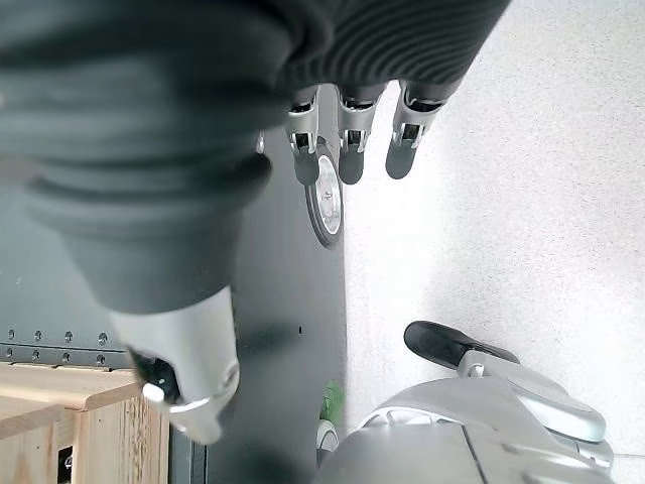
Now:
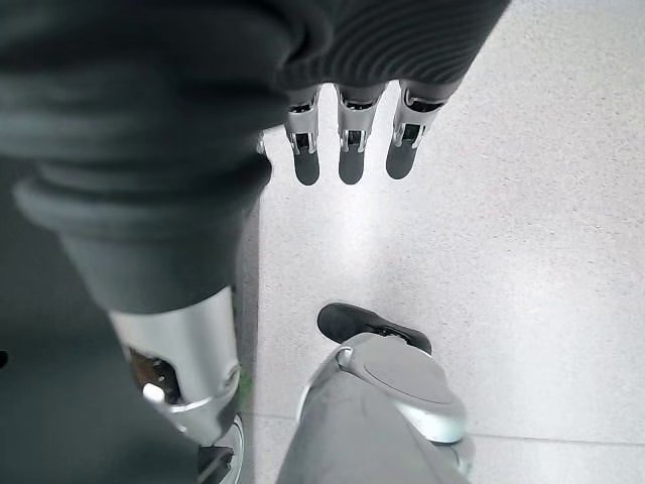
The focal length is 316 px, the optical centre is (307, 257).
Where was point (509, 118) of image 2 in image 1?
[581, 145]
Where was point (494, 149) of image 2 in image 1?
[569, 174]
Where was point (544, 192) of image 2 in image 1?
[624, 211]
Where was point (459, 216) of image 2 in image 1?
[539, 237]
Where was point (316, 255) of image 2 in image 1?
[399, 277]
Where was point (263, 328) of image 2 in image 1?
[351, 345]
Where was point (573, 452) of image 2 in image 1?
out of view
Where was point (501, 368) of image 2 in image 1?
[595, 384]
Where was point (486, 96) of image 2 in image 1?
[556, 127]
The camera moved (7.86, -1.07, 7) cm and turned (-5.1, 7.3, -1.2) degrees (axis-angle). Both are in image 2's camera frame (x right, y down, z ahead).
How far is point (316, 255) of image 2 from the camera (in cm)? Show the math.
In image 1: (399, 277)
Lens distortion: small
With the camera's turn undone = (399, 277) rotated by (5.1, -7.3, 1.2) degrees = (356, 250)
Parallax in x = 356 − 316 = 40 px
Pixels from centre = 356 − 307 = 49 px
Depth = (focal length × move right − pixels from centre × move ahead) / parallax = (316 × 7.86 − 49 × 7) / 40 = (2483.76 − 343) / 40 = 2140.76 / 40 = 53.5 cm
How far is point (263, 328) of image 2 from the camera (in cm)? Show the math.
In image 1: (351, 345)
Lens distortion: small
With the camera's turn undone = (351, 345) rotated by (5.1, -7.3, 1.2) degrees = (308, 315)
Parallax in x = 308 − 263 = 45 px
Pixels from centre = 308 − 307 = 1 px
Depth = (focal length × move right − pixels from centre × move ahead) / parallax = (316 × 7.86 − 1 × 7) / 45 = (2483.76 − 7) / 45 = 2476.76 / 45 = 55.0 cm
